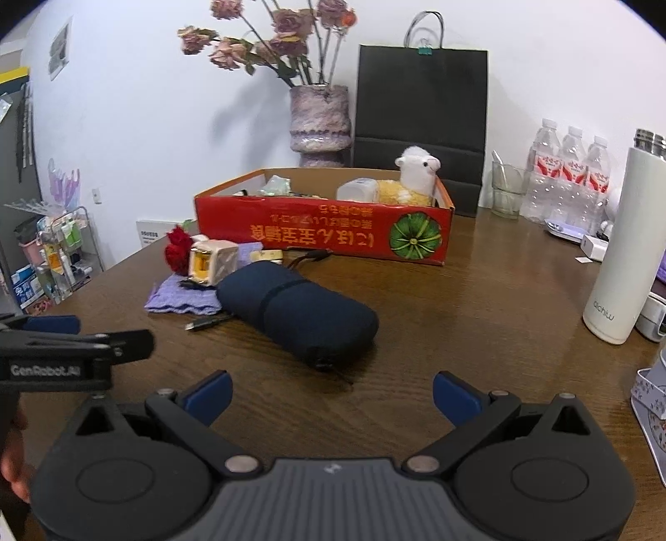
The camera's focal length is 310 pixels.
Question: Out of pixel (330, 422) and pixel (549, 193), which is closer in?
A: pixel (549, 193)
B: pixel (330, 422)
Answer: B

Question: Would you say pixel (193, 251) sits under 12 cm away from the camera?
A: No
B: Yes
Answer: A

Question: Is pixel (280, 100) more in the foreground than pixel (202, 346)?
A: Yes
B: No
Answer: B

